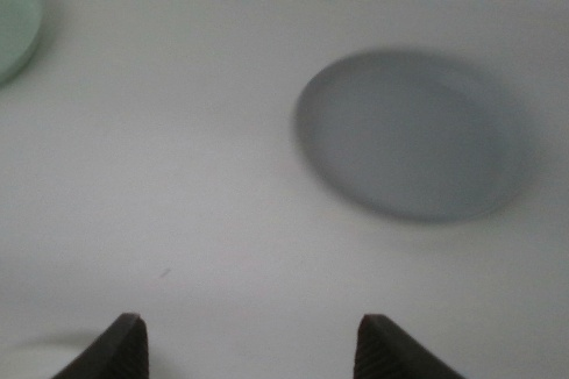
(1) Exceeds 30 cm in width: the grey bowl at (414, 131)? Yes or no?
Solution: No
